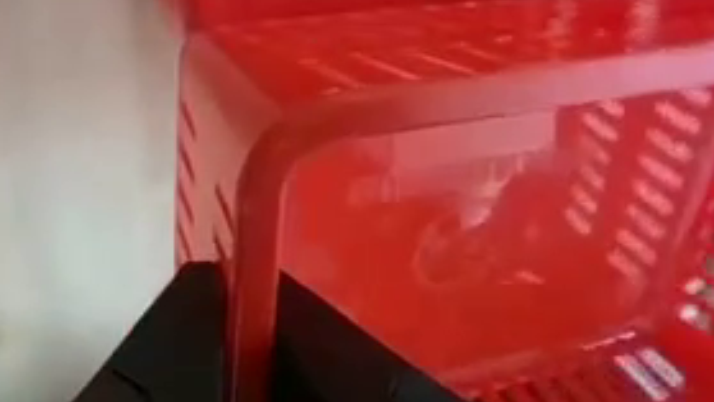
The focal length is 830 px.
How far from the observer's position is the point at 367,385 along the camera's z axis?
7.5 centimetres

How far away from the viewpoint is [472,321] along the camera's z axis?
20.5 cm

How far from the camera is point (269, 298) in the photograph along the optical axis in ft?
0.281

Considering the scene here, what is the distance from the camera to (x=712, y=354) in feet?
0.716

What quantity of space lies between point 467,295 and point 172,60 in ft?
0.325

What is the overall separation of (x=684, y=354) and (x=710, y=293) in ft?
0.055

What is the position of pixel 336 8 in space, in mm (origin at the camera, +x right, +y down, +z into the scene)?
(-7, -55, 241)

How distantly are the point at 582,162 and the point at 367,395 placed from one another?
14.2 cm

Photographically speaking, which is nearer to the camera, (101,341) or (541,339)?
(541,339)

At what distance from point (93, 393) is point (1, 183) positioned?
0.538 feet

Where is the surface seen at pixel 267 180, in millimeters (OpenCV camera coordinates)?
(-9, -2, 80)

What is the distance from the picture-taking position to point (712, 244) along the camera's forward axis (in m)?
0.214

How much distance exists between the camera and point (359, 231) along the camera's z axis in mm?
184

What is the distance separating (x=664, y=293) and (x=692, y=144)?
38 millimetres

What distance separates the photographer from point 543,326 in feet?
0.708

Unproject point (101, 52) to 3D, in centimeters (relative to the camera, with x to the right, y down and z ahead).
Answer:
(-6.8, -4.0, 21.5)

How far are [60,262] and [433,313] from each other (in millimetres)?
106

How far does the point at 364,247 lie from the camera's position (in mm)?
186

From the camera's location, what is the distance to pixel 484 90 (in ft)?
0.286
